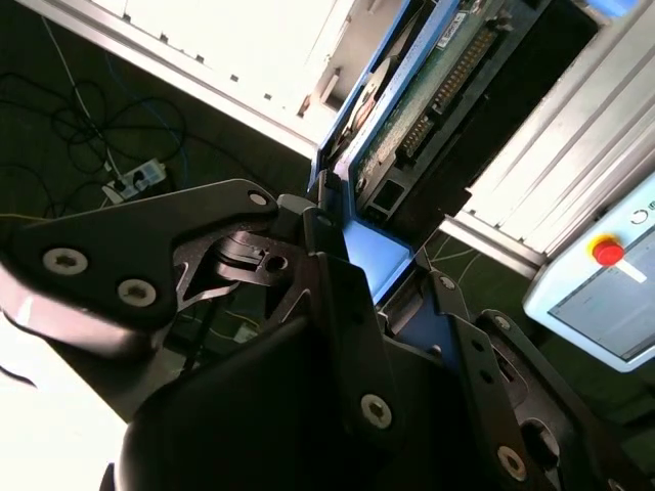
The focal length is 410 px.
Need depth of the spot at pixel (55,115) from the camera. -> It's about 1.297 meters away.
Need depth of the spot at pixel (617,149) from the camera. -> It's about 0.454 meters away.
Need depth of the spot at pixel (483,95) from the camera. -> It's about 0.112 meters away.
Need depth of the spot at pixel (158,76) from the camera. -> It's about 0.433 meters away.
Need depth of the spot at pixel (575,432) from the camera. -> It's about 0.094 meters away.
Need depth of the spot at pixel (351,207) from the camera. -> It's about 0.137 meters away.
